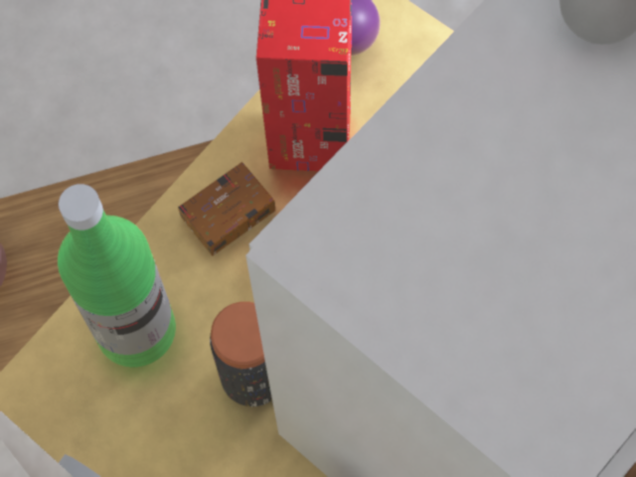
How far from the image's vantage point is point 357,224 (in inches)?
33.83

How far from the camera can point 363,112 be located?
1.40 m

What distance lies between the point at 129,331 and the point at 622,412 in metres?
0.52

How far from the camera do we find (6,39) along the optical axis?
2364mm

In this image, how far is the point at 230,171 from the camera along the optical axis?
1.34 metres

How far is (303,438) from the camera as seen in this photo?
1200mm

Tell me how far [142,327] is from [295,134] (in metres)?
0.23

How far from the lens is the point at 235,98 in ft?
7.59

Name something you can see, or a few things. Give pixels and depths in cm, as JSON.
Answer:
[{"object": "bottle", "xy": [113, 281], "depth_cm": 111.5}, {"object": "jar", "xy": [240, 355], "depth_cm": 116.4}]

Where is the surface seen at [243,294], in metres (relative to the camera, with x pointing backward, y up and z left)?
(-1.326, -0.053, 0.070)

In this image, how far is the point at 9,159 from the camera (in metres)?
2.28

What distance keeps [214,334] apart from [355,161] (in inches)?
13.44

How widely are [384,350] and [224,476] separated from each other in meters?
0.47

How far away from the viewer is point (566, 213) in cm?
85.9

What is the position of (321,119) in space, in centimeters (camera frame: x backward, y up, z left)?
(-126.6, 10.8, -0.3)

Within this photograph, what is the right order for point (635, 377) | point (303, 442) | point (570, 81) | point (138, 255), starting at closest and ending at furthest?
point (635, 377)
point (570, 81)
point (138, 255)
point (303, 442)

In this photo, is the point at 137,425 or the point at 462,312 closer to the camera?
the point at 462,312

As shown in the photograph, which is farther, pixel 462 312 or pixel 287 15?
pixel 287 15
